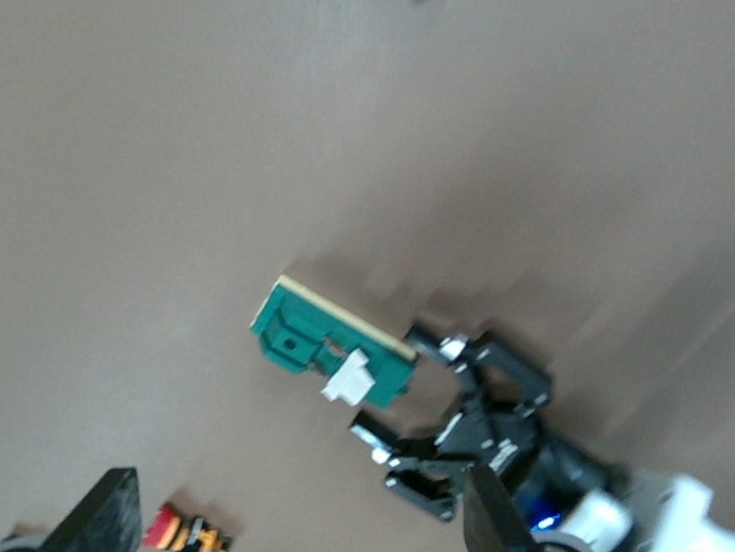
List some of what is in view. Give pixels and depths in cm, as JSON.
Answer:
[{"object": "switch", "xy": [319, 345], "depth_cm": 38.3}]

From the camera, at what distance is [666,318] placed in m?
0.40

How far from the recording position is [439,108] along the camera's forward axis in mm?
362

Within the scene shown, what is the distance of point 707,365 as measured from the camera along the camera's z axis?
0.41 meters

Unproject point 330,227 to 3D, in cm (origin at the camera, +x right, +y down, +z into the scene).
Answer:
(-2.6, -3.4, 39.5)

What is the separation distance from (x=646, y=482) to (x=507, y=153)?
0.23 metres

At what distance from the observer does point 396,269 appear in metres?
0.40

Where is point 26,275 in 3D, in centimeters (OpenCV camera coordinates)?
(-27.2, -0.1, 42.7)

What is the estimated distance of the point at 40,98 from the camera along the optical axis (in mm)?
377

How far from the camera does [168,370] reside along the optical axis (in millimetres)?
449

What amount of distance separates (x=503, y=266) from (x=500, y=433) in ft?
0.39

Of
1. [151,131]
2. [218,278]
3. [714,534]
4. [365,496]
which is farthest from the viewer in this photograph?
[365,496]

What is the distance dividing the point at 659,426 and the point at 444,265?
0.700 feet

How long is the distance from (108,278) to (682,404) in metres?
0.45

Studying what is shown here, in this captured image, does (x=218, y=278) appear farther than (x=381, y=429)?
No

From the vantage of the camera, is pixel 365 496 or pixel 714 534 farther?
pixel 365 496

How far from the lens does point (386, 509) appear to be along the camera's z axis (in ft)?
1.59

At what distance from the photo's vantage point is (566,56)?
1.136 ft
